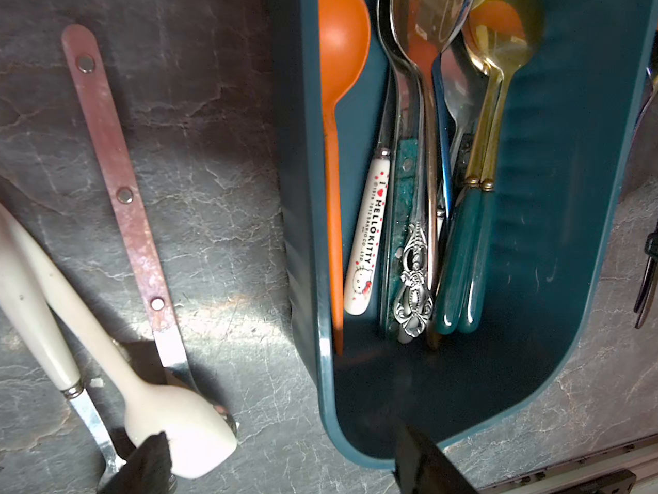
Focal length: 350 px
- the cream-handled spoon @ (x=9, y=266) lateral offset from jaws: left: 102 mm
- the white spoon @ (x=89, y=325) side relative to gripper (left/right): left
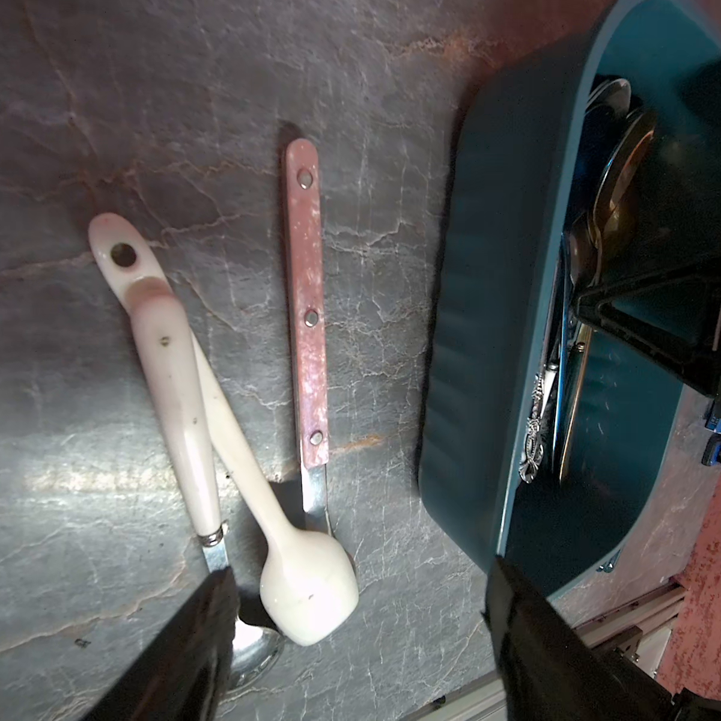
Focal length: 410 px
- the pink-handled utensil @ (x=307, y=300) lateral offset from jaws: left: 21 mm
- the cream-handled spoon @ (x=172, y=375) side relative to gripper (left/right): left
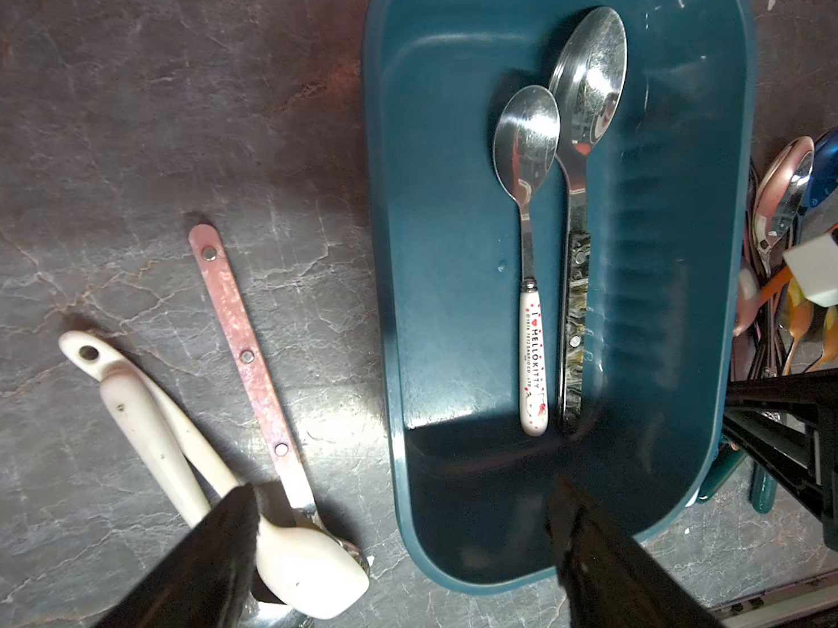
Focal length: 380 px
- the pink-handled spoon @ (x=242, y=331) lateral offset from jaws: left: 72 mm
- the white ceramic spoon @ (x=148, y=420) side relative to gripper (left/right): left
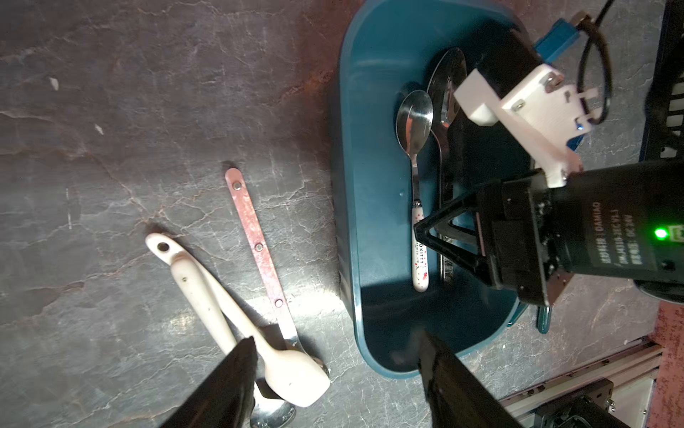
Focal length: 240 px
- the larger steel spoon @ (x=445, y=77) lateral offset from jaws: right: 91 mm
